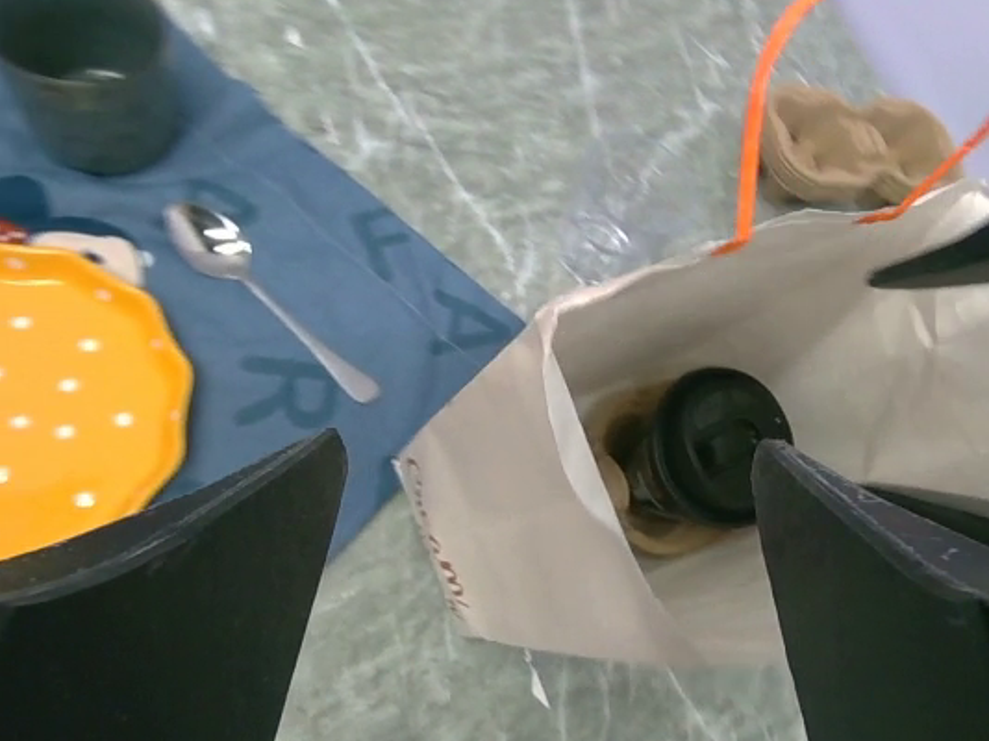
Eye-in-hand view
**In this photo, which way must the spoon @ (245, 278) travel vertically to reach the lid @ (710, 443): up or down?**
Down.

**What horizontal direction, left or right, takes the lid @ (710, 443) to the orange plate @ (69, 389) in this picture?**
Left.

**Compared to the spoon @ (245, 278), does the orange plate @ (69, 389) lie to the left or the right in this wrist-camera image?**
Left.

